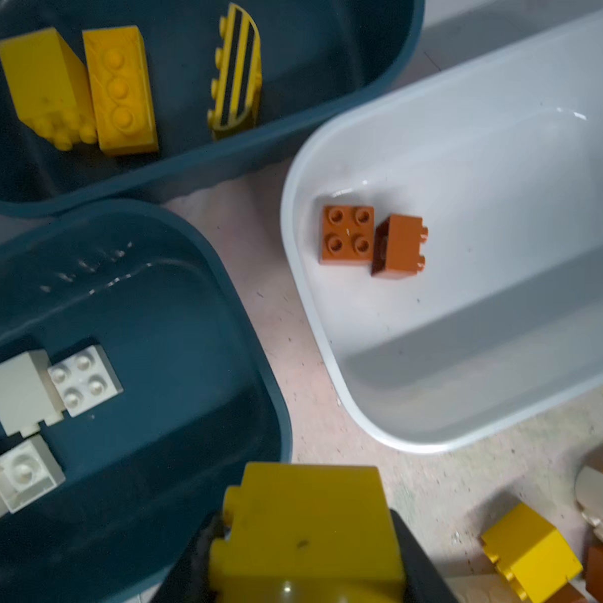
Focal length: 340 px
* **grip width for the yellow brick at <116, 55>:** 3.3 cm.
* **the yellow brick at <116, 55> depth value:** 19.9 cm.
